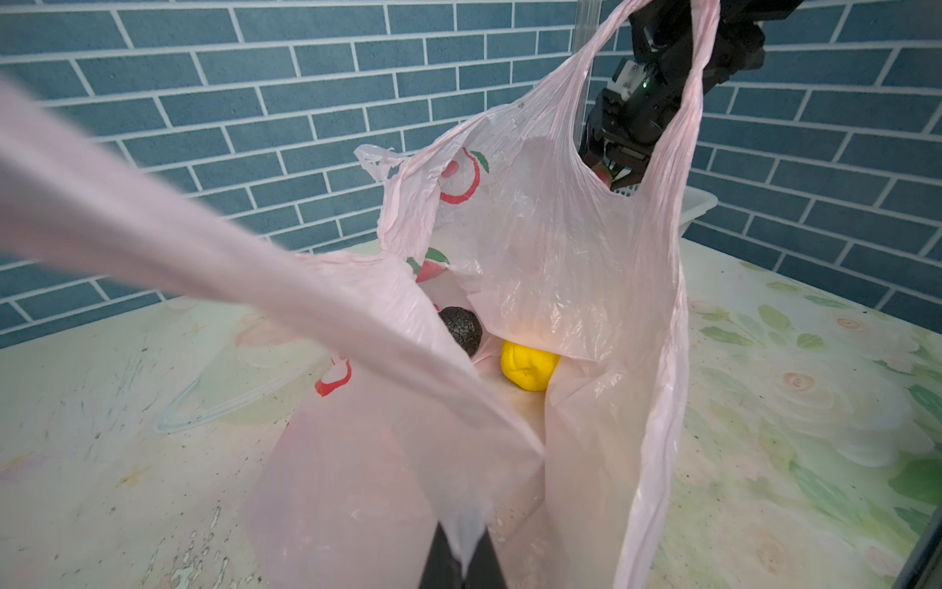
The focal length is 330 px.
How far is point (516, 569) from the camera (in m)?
0.235
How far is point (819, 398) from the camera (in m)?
0.334
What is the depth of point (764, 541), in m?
0.242
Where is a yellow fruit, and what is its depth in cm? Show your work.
Pixel: (528, 364)
Edges: (501, 361), (552, 375)
Span in the image = sqrt((552 - 501)^2 + (375 - 361)^2) = 53 px
True span: about 5.1 cm
Distance from the camera = focal length * true span / span in the image = 330 * 5.1 / 53 = 31.8 cm
